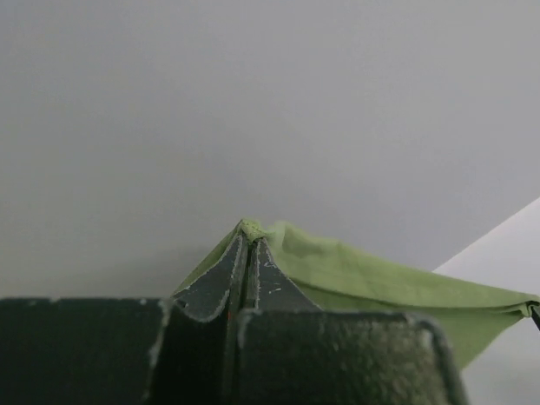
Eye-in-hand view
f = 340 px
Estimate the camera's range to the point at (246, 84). roughly 0.290 m
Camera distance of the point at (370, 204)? roughly 0.508 m
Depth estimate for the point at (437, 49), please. roughly 0.341 m
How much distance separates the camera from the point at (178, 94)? roughly 0.272 m
